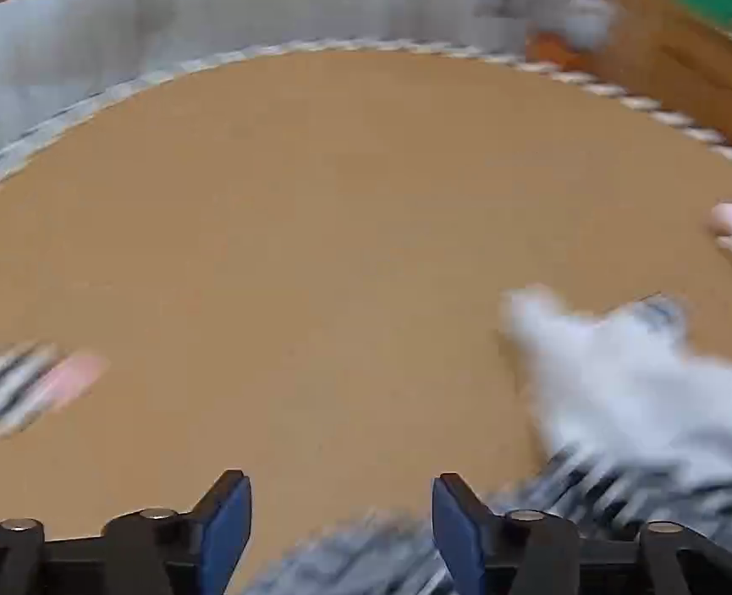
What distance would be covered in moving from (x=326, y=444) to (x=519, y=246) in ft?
0.632

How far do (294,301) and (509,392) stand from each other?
0.120 meters

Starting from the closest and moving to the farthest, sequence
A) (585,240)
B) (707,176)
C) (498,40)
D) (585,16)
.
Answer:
1. (585,240)
2. (707,176)
3. (585,16)
4. (498,40)

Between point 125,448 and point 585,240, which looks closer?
point 125,448

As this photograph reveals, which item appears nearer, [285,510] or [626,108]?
[285,510]

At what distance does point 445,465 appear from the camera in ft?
0.886

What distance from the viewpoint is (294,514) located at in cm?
24.5

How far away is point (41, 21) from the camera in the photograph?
1.004 meters

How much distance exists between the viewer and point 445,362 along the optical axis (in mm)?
315

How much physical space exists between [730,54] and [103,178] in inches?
40.11

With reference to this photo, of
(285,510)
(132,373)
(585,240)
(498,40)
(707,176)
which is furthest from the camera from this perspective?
(498,40)

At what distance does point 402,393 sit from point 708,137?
0.509m

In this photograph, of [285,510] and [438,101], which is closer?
[285,510]

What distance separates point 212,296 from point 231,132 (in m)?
0.180

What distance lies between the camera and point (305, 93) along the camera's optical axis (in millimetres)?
521

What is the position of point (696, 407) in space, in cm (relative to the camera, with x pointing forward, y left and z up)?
(28.5, -16.6, -5.2)

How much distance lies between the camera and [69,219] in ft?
1.201

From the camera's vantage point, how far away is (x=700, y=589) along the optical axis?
8.3 centimetres

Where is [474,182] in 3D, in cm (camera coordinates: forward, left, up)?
(44.5, -7.7, 8.2)

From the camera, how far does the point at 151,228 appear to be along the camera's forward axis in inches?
14.46

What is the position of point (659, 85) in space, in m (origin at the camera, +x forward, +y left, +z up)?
(1.076, -0.557, 0.406)

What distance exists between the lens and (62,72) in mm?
1085

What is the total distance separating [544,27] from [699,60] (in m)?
0.434
